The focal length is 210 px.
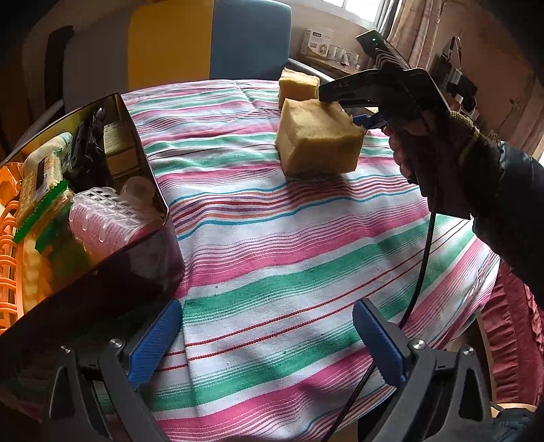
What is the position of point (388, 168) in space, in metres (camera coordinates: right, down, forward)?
(0.165, -0.095, 0.240)

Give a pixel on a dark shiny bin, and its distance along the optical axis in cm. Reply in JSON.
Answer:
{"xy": [150, 245], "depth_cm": 7.5}

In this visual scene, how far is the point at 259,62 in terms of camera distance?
0.699m

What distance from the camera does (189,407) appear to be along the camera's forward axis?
0.248ft

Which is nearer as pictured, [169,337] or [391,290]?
[169,337]

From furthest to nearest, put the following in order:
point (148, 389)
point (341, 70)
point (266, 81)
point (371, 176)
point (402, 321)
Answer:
point (341, 70) → point (266, 81) → point (371, 176) → point (402, 321) → point (148, 389)

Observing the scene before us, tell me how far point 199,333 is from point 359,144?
7.45 inches

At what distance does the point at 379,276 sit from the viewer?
13.8 centimetres

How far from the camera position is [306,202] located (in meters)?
0.169

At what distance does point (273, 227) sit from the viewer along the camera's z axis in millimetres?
149

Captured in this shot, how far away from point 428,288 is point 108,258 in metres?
0.218

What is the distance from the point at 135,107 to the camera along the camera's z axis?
0.817 ft

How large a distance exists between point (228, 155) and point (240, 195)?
0.198 feet

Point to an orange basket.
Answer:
(10,272)

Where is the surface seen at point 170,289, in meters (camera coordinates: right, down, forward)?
(-0.056, 0.030, 0.109)

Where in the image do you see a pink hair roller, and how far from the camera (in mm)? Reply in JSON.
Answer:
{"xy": [102, 218], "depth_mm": 86}

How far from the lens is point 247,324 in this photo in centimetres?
10.8

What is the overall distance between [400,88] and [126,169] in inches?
9.72

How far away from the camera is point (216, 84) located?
0.331 meters

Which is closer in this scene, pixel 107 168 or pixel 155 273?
pixel 155 273
